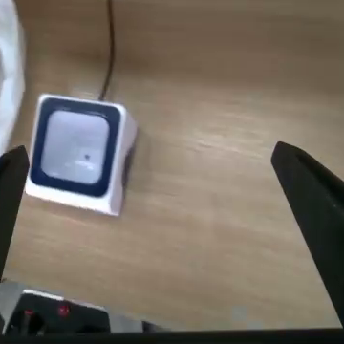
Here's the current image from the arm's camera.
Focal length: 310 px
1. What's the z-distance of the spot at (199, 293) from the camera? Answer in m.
0.313 meters
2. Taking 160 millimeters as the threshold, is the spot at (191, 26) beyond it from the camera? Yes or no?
yes
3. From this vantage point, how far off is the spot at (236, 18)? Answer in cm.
36.3 centimeters
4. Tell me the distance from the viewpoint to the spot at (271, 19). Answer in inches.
14.2 inches
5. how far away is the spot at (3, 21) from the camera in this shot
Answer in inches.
12.2 inches
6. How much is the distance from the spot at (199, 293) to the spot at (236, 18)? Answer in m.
0.299 meters
